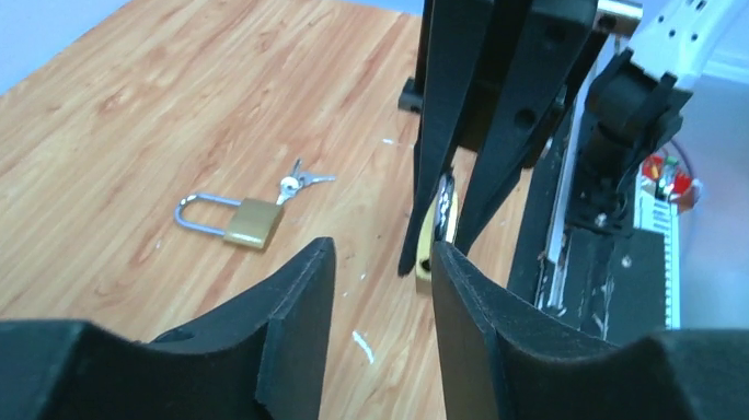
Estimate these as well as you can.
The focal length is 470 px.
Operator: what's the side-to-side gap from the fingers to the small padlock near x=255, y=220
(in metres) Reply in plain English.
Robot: About 0.132 m to the left.
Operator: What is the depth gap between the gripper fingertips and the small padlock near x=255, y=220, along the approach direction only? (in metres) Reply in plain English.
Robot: 0.208 m from the fingertips.
